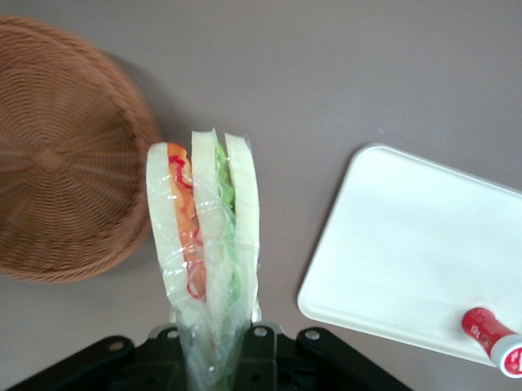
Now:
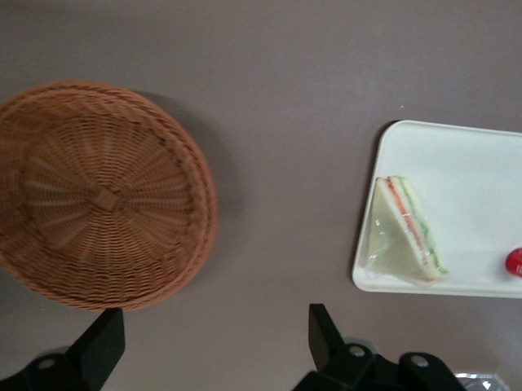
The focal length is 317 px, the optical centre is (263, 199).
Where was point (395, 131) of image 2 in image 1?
[370, 155]
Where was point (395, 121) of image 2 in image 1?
[372, 145]
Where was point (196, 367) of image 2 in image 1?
hidden
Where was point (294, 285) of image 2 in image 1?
hidden
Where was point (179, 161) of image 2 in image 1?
[134, 136]
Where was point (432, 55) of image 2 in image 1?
[421, 85]
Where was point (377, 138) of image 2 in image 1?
[349, 157]
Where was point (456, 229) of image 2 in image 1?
[416, 272]
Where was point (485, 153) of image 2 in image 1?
[459, 199]
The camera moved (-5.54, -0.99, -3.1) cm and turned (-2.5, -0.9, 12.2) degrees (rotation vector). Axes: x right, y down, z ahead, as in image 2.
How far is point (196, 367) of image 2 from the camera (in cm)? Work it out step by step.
In image 1: hidden, so can't triangulate
Depth by eye ≈ 53.2 cm
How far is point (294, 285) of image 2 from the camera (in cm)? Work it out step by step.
In image 1: hidden, so can't triangulate
Depth by eye ≈ 49.9 cm
